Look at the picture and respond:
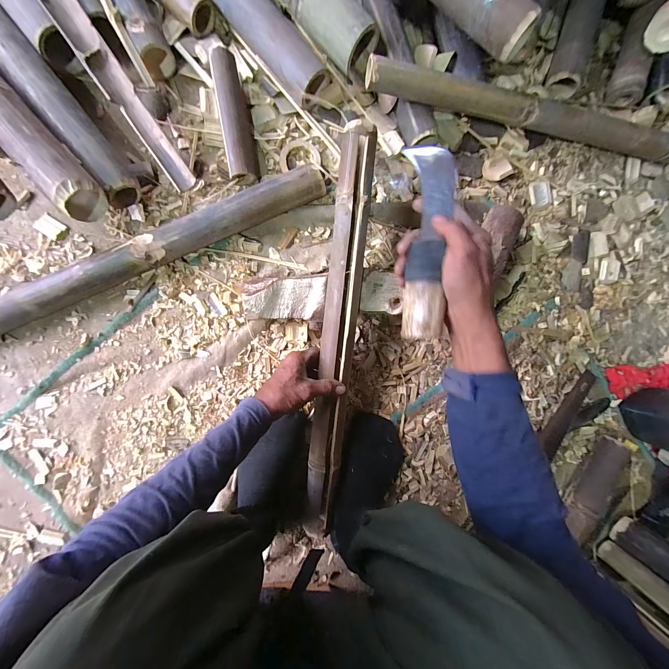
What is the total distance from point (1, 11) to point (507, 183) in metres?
0.869

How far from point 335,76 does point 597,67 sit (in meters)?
0.551

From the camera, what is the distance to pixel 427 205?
0.340 metres

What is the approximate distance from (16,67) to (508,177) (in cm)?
81.7

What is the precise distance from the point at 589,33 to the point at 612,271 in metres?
0.431

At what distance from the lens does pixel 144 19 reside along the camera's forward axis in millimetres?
442

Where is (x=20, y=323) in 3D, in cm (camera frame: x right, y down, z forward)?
(-51.0, -1.9, 45.9)

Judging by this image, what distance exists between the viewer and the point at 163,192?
1.648ft

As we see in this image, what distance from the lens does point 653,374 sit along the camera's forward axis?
58.8 cm

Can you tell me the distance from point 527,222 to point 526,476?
50.5cm

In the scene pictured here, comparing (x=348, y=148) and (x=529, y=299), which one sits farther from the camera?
(x=529, y=299)

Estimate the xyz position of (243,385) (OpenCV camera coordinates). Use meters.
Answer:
(-0.166, 0.093, 0.517)

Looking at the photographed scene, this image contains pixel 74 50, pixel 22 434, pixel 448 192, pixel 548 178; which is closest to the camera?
pixel 448 192

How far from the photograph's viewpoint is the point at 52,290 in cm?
43.8

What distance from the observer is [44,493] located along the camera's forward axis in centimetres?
48.1

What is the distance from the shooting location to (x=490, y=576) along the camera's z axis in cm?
19.1

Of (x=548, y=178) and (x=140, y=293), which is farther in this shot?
(x=548, y=178)

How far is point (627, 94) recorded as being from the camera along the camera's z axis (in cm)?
54.4

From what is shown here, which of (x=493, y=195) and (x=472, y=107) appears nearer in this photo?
(x=472, y=107)

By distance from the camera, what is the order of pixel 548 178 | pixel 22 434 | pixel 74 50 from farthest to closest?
1. pixel 548 178
2. pixel 22 434
3. pixel 74 50

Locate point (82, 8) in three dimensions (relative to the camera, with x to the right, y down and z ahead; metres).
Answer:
(-0.373, -0.482, 0.418)

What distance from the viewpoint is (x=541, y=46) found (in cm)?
54.9

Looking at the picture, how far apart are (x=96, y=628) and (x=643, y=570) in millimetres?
850
